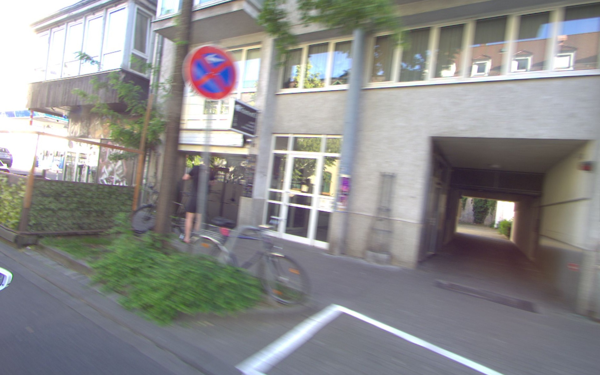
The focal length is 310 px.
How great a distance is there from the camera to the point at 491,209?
40.2 meters

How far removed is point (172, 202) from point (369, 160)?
15.6 ft

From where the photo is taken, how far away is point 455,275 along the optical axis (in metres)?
6.74

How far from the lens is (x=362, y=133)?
767 centimetres

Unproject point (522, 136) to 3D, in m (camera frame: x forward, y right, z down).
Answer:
(6.03, 4.32, -1.12)

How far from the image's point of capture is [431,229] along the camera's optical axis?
816 centimetres

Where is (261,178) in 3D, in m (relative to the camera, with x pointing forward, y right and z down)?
(8.98, -1.16, -0.48)

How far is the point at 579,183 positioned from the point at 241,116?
7.56 m

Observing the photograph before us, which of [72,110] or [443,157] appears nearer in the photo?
[443,157]

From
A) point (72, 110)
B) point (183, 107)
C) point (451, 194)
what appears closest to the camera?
point (183, 107)

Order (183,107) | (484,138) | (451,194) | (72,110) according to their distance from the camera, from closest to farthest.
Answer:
(183,107) → (484,138) → (451,194) → (72,110)

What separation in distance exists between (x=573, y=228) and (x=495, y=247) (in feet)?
29.7

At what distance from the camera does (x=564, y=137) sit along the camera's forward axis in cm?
570

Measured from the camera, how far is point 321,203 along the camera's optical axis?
827cm

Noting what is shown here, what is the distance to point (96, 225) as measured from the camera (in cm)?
607

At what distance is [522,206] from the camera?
14.9m

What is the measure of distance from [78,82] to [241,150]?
800 centimetres

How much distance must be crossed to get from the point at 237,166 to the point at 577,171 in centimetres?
1200

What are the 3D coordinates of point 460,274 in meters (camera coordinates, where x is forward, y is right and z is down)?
(6.87, 3.54, 1.69)

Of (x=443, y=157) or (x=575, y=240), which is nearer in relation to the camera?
(x=575, y=240)

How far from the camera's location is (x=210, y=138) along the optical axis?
9954mm

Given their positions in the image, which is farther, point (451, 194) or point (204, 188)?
point (451, 194)

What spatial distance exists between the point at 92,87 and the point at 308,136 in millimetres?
8751
